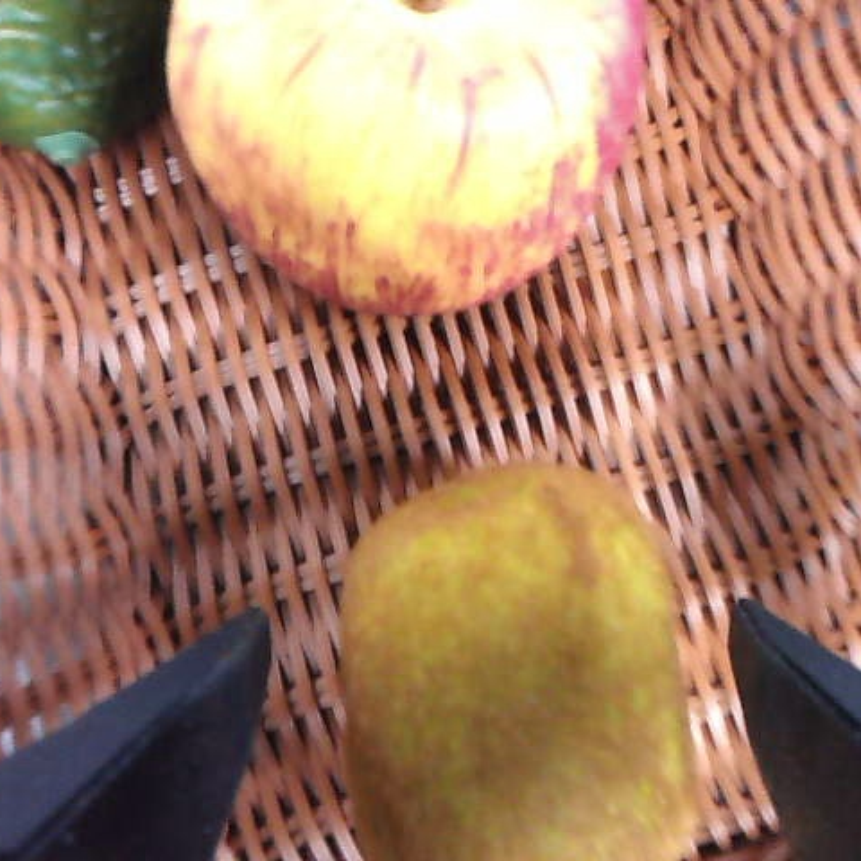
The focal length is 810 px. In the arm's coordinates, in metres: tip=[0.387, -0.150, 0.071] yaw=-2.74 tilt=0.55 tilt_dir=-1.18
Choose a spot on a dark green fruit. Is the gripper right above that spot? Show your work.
Dark green fruit: at (31, 74)
Where the gripper would land: (509, 627)
Gap right in the image ≈ -0.075 m
Gap up in the image ≈ 0.086 m
Image right, in the arm's axes = (cos(yaw), sin(yaw)) = (cos(-2.74), sin(-2.74)) = (-0.920, -0.391)
Image up, in the arm's axes = (-sin(yaw), cos(yaw)) = (0.391, -0.920)
Move = gap right × image right + gap up × image up = -0.075 × (-0.920, -0.391) + 0.086 × (0.391, -0.920) = (0.103, -0.050) m
Target = tip + move = (0.387, -0.150) + (0.103, -0.050) = (0.490, -0.200) m
Length of the move = √(0.103² + (-0.050)²) = 0.114 m
Lined up (within 0.02 m)? 0.114 ≥ 0.02, so no
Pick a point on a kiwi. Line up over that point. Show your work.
Kiwi: at (519, 673)
Where the gripper would land: (509, 627)
Gap right in the image ≈ 0.001 m
Gap up in the image ≈ -0.006 m
Image right, in the arm's axes = (cos(yaw), sin(yaw)) = (cos(-2.74), sin(-2.74)) = (-0.920, -0.391)
Image up, in the arm's axes = (-sin(yaw), cos(yaw)) = (0.391, -0.920)
Move = gap right × image right + gap up × image up = 0.001 × (-0.920, -0.391) + (-0.006) × (0.391, -0.920) = (-0.003, 0.005) m
Target = tip + move = (0.387, -0.150) + (-0.003, 0.005) = (0.384, -0.145) m
Length of the move = √((-0.003)² + 0.005²) = 0.006 m
Lined up already (within 0.02 m)? 0.006 < 0.02, so yes
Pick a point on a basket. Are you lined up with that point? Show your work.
Basket: at (813, 357)
Where the gripper would land: (509, 627)
Gap right in the image ≈ 0.060 m
Gap up in the image ≈ 0.049 m
Image right, in the arm's axes = (cos(yaw), sin(yaw)) = (cos(-2.74), sin(-2.74)) = (-0.920, -0.391)
Image up, in the arm's axes = (-sin(yaw), cos(yaw)) = (0.391, -0.920)
Move = gap right × image right + gap up × image up = 0.060 × (-0.920, -0.391) + 0.049 × (0.391, -0.920) = (-0.036, -0.069) m
Target = tip + move = (0.387, -0.150) + (-0.036, -0.069) = (0.351, -0.219) m
Length of the move = √((-0.036)² + (-0.069)²) = 0.078 m
Lined up (within 0.02 m)? 0.078 ≥ 0.02, so no
